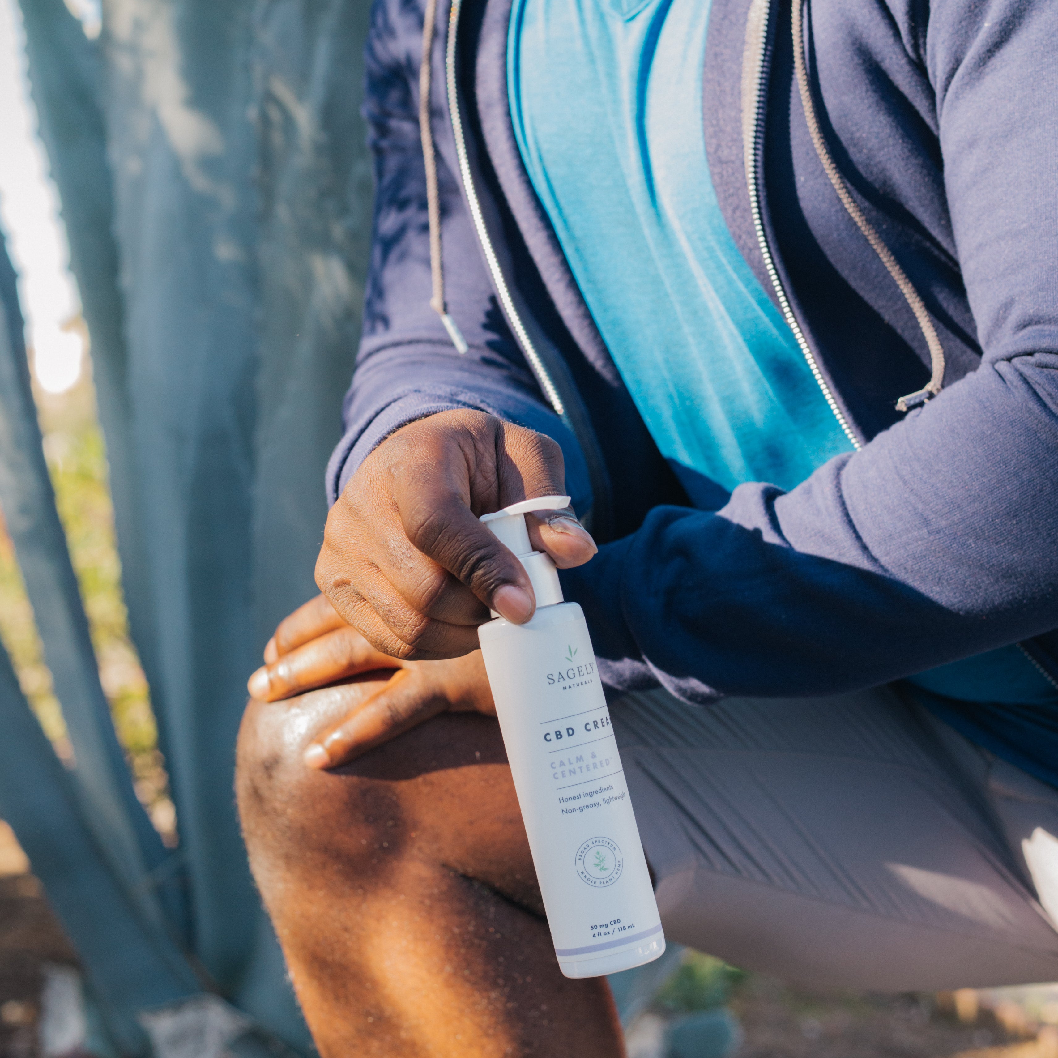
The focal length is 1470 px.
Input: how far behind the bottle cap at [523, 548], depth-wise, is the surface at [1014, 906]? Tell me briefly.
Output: 17.2 centimetres.
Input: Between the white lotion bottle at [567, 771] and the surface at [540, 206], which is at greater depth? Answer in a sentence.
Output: The surface at [540, 206] is farther.
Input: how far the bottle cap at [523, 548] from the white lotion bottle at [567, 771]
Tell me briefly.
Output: ~8.0 centimetres
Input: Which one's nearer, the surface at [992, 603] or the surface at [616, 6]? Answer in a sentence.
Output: The surface at [992, 603] is closer to the camera.
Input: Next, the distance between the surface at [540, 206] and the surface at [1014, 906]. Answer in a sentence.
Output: My estimate is 41.1 centimetres.
